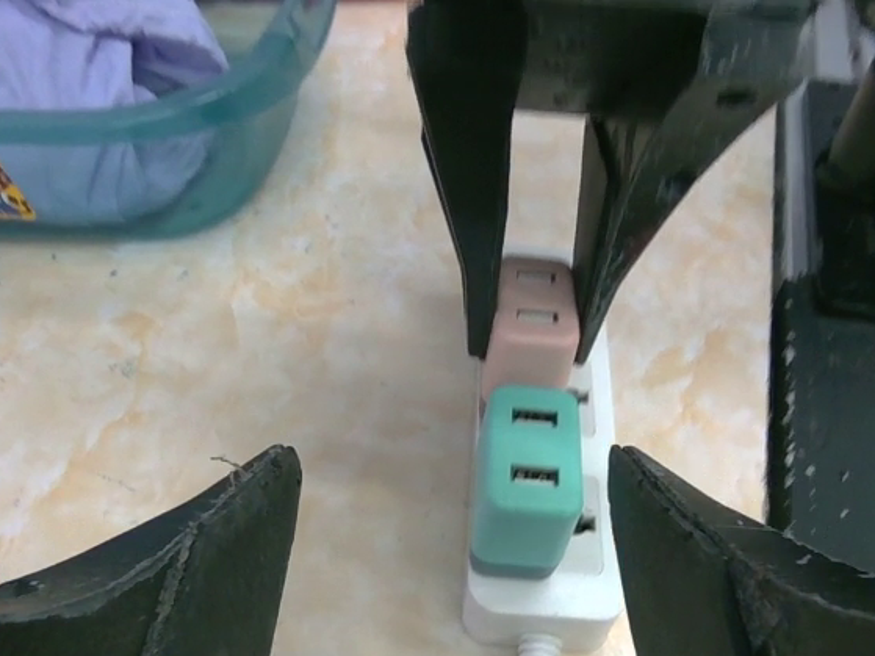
If you swept your eyes down from the top edge of the picture, which of the teal plug at (529, 445) or the white power strip at (565, 606) would you come to first?
the teal plug
Working up from the photo's lower edge, would the teal plug at (529, 445) be met later than the white power strip at (565, 606)?
yes
